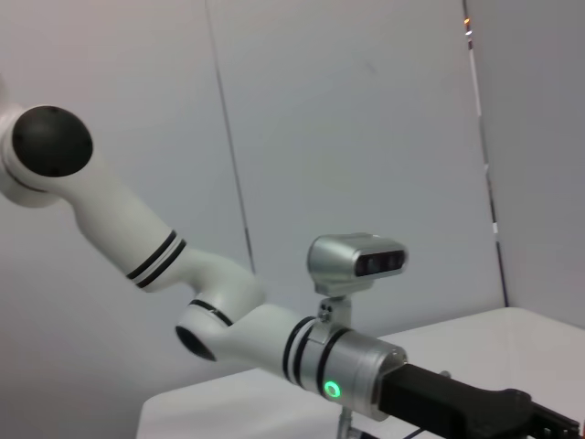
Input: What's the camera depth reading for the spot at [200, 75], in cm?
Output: About 83.5 cm
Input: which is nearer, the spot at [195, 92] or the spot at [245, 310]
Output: The spot at [245, 310]
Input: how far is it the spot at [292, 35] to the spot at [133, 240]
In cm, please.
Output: About 48.4 cm
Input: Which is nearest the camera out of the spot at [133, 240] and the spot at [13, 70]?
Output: The spot at [133, 240]
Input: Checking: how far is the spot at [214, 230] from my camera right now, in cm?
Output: About 85.9 cm
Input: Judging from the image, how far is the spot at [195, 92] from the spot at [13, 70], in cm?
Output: About 24.8 cm
